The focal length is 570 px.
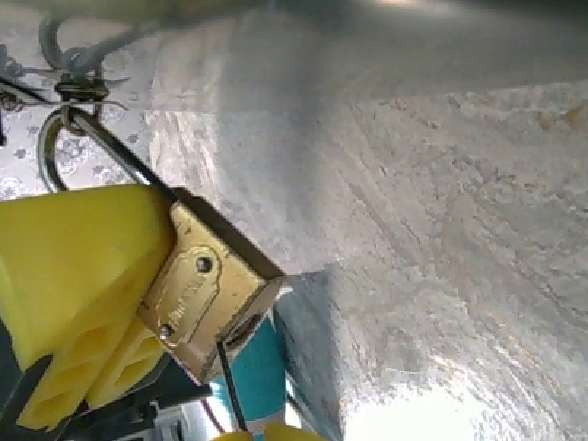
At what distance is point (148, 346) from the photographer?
14.2 centimetres

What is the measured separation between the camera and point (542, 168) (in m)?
0.14

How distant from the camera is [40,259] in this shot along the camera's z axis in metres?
0.11

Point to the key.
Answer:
(235, 392)

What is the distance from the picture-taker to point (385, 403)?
8.88 inches

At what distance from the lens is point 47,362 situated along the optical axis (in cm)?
10.9

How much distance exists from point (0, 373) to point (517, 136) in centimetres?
12.7

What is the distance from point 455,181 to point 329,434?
176 millimetres

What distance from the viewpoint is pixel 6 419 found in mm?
114

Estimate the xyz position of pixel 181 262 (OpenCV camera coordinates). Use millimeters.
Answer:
(-23, 8, 113)

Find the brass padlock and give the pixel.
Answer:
(203,289)

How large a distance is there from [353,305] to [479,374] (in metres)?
0.07

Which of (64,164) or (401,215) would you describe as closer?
(401,215)

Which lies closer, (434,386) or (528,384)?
(528,384)

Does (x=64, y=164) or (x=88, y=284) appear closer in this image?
(x=88, y=284)

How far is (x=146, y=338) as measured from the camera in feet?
0.46

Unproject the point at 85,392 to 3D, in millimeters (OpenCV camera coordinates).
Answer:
(-51, 42, 133)

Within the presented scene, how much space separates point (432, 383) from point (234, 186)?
8.19 inches

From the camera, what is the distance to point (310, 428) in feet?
1.03
